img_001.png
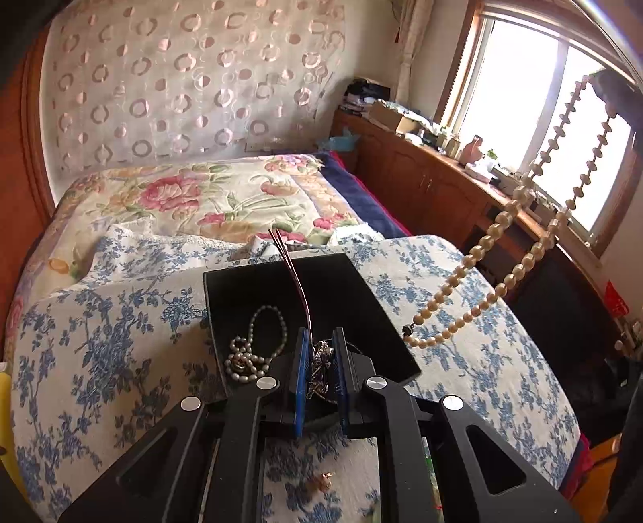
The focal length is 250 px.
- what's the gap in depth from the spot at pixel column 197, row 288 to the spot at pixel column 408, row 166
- about 45.8 inches
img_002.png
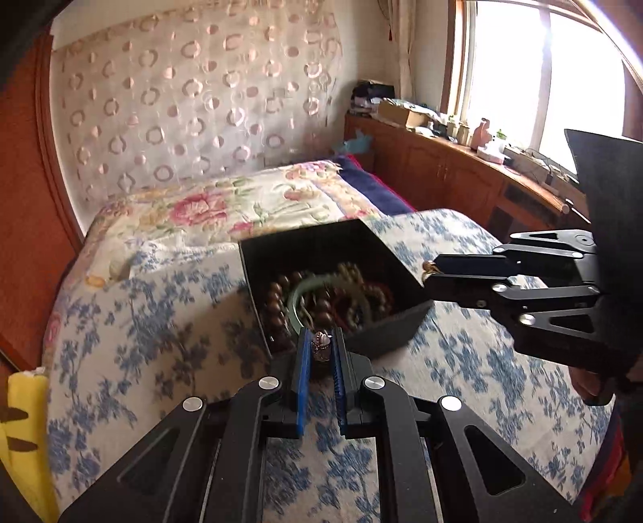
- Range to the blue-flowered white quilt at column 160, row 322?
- about 8.3 inches
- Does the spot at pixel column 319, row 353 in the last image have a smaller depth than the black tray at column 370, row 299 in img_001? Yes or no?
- yes
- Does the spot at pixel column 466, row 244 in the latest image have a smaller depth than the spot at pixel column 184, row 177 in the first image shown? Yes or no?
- yes
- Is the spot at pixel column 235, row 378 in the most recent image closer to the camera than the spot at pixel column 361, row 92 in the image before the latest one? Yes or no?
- yes
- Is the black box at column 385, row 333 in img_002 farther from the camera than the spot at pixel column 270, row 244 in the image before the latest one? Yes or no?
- no
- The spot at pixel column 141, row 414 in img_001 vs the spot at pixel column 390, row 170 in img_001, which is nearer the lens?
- the spot at pixel column 141, row 414 in img_001
